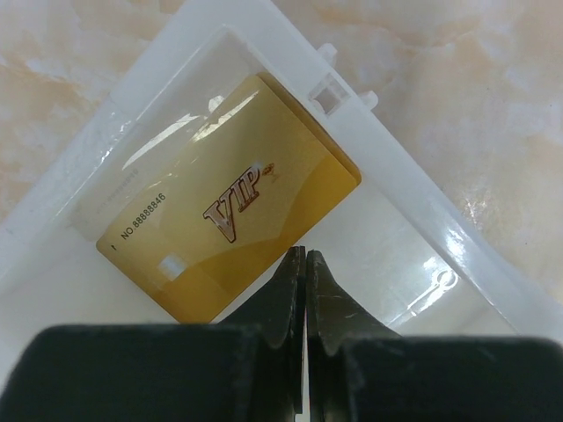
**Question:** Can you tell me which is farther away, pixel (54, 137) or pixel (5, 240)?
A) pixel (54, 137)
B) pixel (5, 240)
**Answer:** A

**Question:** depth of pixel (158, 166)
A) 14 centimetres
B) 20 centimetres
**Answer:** A

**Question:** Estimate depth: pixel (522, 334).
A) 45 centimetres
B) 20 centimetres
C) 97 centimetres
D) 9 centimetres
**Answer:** D

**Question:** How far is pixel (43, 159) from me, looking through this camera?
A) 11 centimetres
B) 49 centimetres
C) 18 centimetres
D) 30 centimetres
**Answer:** C

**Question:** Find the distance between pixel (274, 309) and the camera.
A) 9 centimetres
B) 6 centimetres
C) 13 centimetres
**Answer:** A

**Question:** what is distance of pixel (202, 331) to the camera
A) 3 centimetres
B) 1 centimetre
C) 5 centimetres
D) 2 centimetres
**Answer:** A

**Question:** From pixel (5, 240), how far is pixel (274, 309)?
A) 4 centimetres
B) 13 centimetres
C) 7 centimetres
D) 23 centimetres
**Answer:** C

